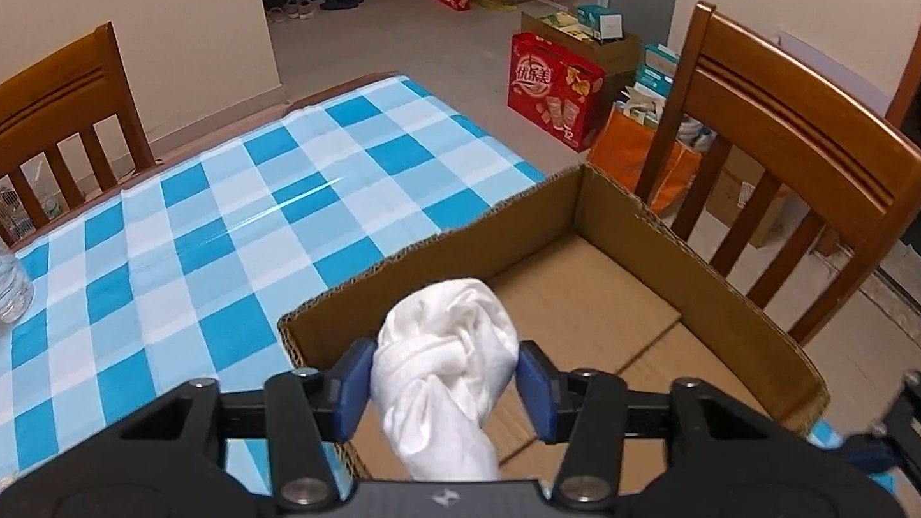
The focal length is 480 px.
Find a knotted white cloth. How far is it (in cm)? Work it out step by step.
Position in the image: (445, 357)
Edge pixels: (372, 368), (504, 388)
Size in the image = sqrt((504 - 372)**2 + (388 - 368)**2) = 134 px
Physical size ~ 3.9 cm
Depth = focal length * physical size / size in the image = 480 * 3.9 / 134 = 14.0 cm
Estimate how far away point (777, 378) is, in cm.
25.5
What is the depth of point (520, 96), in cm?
188.0
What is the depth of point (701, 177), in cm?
62.0
